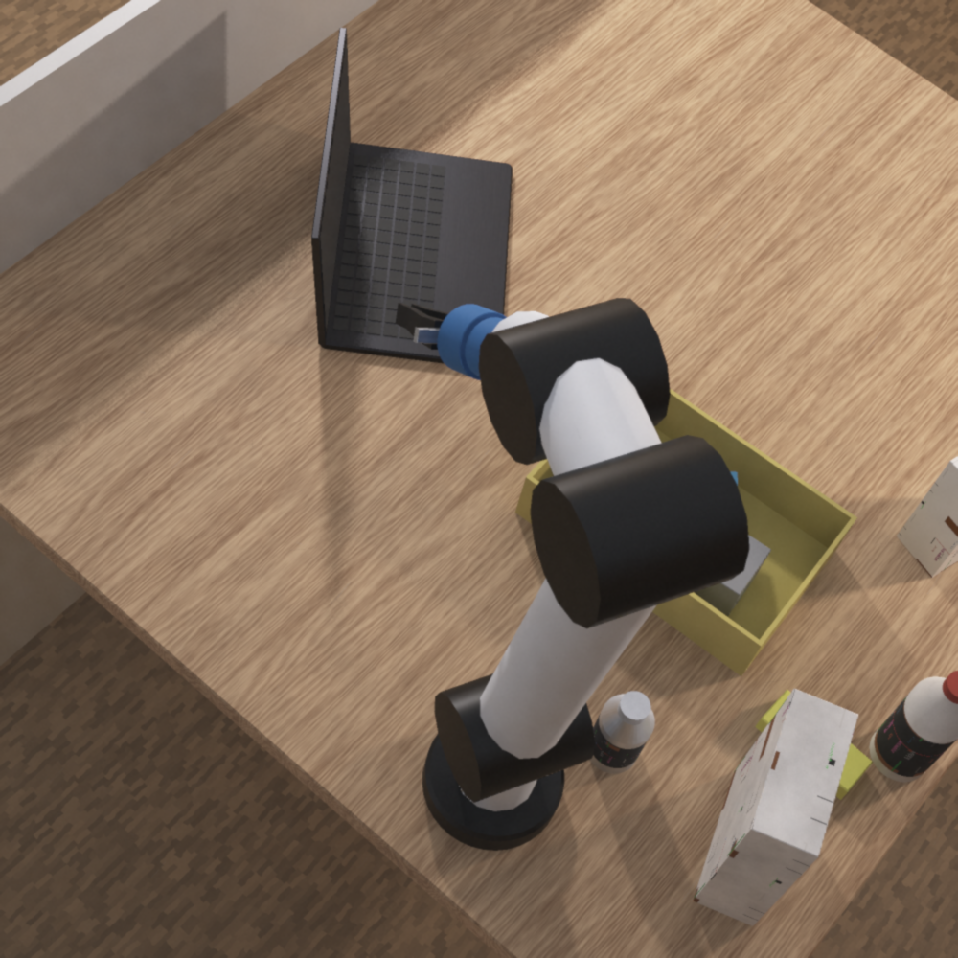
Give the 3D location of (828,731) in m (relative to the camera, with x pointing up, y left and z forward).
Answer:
(-0.229, -0.316, 1.549)

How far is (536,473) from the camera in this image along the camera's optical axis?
5.940 feet

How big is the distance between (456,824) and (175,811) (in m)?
1.02

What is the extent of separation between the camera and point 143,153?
2015mm

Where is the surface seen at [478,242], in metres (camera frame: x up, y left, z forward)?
(0.281, 0.001, 2.037)

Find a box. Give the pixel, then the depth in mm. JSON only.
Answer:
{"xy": [777, 808], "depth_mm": 1504}

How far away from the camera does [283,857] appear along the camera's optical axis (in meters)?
2.53

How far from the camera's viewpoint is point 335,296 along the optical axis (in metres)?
1.97

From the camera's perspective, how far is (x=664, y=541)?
3.700 ft

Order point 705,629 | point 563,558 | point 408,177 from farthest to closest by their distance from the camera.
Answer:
1. point 408,177
2. point 705,629
3. point 563,558

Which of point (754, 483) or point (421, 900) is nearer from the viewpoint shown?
point (754, 483)

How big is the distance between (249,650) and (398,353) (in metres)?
0.40

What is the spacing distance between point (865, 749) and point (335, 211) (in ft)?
2.73

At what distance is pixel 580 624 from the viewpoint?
1170 mm

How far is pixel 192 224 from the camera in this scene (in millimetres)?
2008

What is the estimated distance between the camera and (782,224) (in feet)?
7.00

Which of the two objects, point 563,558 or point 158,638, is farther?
point 158,638

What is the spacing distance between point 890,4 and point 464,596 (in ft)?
7.76

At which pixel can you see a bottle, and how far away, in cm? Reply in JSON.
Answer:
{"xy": [622, 732], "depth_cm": 165.5}
